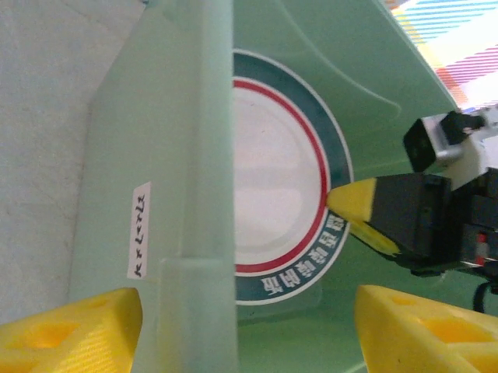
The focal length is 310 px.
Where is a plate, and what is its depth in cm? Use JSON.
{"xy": [291, 155], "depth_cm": 24.6}
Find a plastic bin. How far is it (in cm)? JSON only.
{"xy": [161, 126], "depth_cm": 11.0}
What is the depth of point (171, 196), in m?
0.091
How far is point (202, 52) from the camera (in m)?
0.091
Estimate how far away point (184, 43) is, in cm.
10.4
